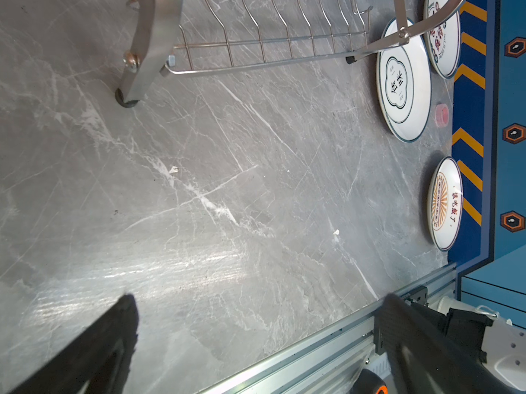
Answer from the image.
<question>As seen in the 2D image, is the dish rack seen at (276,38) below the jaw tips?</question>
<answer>nope</answer>
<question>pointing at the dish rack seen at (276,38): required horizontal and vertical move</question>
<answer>right: 2.1 cm; up: 8.2 cm</answer>
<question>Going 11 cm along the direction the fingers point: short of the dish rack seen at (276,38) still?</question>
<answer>yep</answer>
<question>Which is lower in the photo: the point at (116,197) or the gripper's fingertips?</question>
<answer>the gripper's fingertips</answer>
